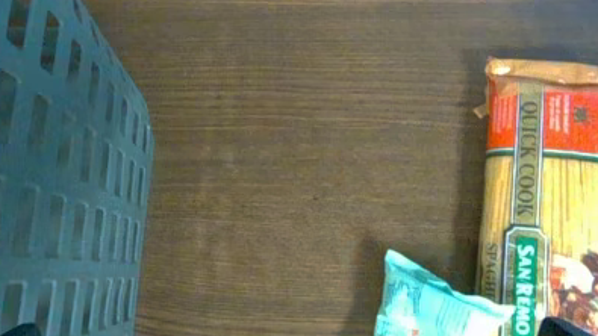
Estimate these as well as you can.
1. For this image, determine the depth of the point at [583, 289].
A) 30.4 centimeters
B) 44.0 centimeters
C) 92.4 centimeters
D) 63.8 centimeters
A
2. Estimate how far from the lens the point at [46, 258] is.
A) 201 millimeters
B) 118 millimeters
A
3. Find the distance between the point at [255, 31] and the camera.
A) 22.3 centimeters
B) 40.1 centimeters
B
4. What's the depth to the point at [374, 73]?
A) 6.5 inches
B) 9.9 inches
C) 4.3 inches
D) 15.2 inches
D
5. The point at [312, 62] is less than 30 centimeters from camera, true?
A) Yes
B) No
B
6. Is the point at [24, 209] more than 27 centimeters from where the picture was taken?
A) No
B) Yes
A
